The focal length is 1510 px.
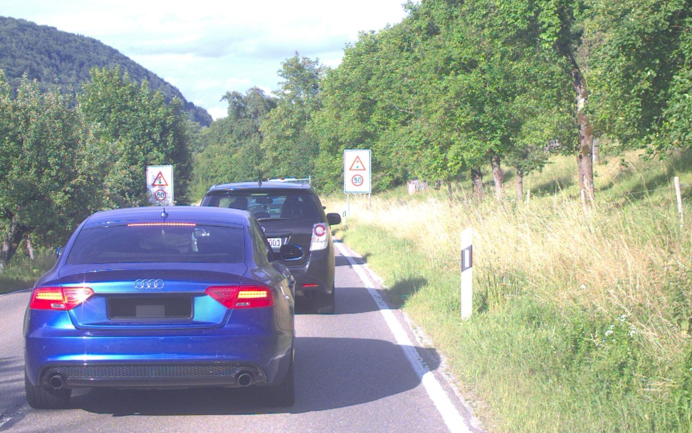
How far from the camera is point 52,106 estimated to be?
158 feet

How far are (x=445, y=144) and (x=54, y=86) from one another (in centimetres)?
1273

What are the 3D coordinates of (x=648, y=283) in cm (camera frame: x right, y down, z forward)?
(278, 61, 1391)

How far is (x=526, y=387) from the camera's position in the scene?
10914mm

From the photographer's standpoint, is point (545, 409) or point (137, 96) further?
point (137, 96)

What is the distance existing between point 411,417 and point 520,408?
0.76 meters

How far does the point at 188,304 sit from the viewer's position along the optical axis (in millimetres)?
9640

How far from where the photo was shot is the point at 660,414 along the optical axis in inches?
350

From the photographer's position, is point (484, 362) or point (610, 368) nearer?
point (610, 368)

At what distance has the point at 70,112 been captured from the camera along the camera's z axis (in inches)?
1914

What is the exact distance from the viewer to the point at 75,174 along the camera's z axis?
159 feet

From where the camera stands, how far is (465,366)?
13065 mm

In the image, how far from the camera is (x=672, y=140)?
92.1 feet

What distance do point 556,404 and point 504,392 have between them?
1.01 meters

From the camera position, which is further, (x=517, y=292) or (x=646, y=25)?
(x=646, y=25)

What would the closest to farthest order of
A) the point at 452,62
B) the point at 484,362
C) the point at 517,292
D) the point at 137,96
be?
the point at 484,362, the point at 517,292, the point at 452,62, the point at 137,96

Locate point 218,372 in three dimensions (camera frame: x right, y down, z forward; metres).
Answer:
(-0.80, 0.97, 9.44)

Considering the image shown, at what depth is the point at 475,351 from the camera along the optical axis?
13.6 metres

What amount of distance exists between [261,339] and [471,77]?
34390mm

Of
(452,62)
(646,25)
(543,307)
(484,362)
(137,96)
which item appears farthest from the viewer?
(137,96)

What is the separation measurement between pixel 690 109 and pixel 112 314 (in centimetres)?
1783

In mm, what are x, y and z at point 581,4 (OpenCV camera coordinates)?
(4773, -4268, 30698)

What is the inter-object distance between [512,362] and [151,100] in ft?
224
